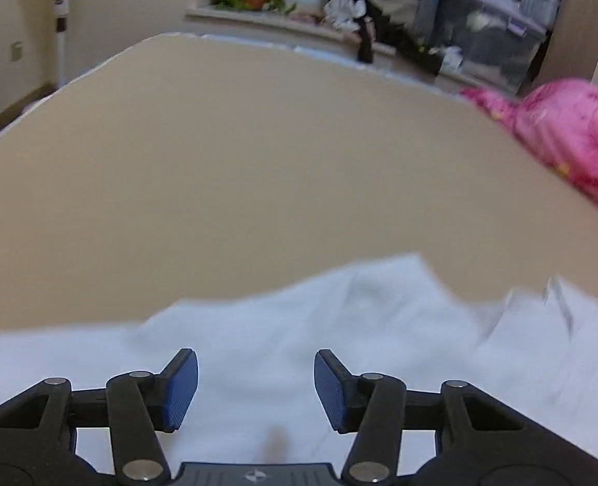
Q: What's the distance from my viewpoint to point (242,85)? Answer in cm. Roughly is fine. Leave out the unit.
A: 65
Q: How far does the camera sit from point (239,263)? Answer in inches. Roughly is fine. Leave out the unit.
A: 11
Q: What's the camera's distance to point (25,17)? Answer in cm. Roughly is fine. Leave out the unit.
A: 123
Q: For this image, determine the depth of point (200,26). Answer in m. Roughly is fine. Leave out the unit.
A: 1.58
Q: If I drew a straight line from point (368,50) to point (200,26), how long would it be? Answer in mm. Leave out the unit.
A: 793
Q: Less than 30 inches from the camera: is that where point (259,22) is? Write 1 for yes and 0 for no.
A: 0
